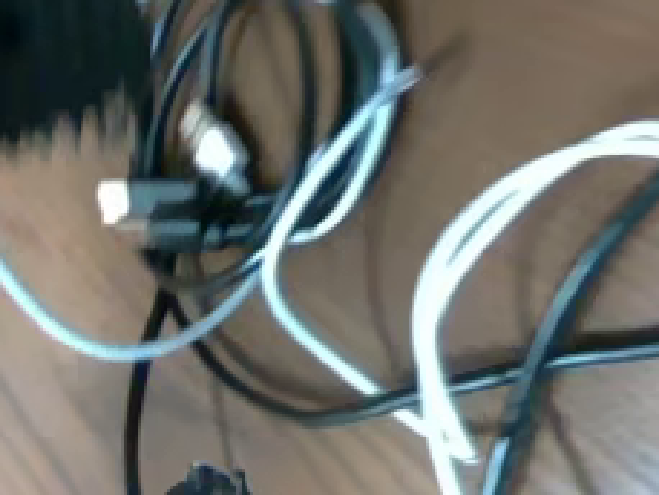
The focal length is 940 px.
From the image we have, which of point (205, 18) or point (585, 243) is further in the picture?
point (205, 18)

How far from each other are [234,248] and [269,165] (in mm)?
29

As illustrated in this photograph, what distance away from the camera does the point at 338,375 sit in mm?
246

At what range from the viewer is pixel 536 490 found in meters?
0.198

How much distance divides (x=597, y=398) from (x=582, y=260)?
29mm

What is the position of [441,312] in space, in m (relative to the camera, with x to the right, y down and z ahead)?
(0.026, 0.014, 0.207)

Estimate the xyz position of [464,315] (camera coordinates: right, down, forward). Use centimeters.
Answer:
(3.2, 1.5, 21.3)

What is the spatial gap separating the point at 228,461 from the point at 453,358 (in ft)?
0.316

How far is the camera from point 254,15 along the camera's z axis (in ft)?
0.891

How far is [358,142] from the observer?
23.1 centimetres

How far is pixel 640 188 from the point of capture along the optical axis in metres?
0.177

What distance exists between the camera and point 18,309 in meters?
0.391

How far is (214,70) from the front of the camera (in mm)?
280

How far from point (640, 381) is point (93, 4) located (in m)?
0.123

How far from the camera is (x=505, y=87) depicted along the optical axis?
203mm

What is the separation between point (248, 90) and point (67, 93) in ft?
0.548

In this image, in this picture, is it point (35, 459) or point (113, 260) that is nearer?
point (113, 260)

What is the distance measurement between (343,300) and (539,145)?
0.073 m

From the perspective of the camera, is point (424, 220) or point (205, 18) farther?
point (205, 18)

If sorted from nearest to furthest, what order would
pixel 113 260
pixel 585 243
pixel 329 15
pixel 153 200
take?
pixel 585 243 → pixel 329 15 → pixel 153 200 → pixel 113 260

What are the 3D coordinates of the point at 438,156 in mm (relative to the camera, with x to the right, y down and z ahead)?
(26, -21, 218)

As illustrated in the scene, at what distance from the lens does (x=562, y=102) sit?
0.191m

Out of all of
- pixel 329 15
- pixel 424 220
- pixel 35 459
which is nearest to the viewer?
pixel 424 220
